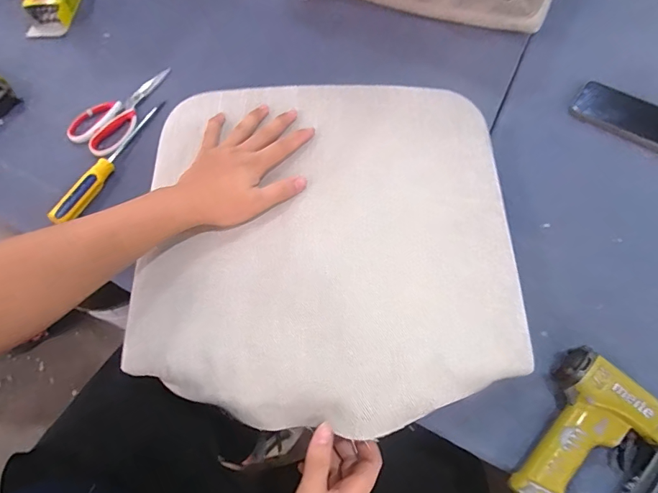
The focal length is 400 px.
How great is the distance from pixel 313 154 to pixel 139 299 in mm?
273

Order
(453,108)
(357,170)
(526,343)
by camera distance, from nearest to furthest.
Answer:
(526,343) → (357,170) → (453,108)

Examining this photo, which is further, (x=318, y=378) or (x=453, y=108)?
(x=453, y=108)

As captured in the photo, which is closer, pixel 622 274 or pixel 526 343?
pixel 526 343

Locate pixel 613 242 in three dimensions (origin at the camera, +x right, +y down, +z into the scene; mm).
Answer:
(375, -5, 552)

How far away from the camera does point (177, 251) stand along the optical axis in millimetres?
456

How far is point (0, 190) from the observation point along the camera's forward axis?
601 millimetres

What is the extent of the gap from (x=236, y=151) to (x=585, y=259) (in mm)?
466

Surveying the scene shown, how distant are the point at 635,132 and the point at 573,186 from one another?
0.476 feet

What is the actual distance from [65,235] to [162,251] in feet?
0.346

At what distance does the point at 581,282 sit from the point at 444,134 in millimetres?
256

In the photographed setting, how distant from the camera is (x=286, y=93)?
552mm

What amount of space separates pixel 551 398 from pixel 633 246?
24.0cm

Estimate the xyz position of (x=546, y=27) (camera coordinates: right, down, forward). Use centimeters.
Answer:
(37.7, -38.3, 72.1)

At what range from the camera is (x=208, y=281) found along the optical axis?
0.443 meters

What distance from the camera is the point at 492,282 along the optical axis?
0.453m

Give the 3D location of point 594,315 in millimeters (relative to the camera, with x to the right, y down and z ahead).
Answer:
(323, 84, 508)

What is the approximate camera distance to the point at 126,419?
0.518 m

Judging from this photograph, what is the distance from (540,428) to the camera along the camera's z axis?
1.488 ft

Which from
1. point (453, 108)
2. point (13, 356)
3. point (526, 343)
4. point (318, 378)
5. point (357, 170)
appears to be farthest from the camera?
point (13, 356)

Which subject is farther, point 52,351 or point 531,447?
point 52,351

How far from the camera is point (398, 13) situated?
746 mm

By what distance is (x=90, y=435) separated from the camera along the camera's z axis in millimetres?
502
